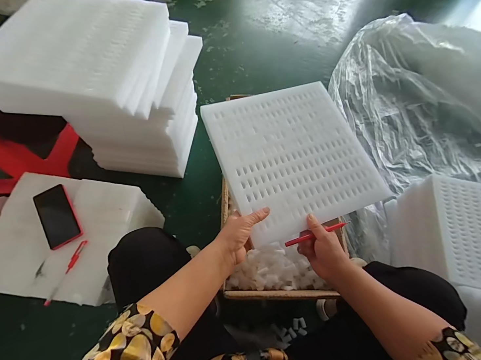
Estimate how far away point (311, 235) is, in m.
0.457
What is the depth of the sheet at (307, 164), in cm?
53.8
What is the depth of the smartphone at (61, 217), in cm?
60.7
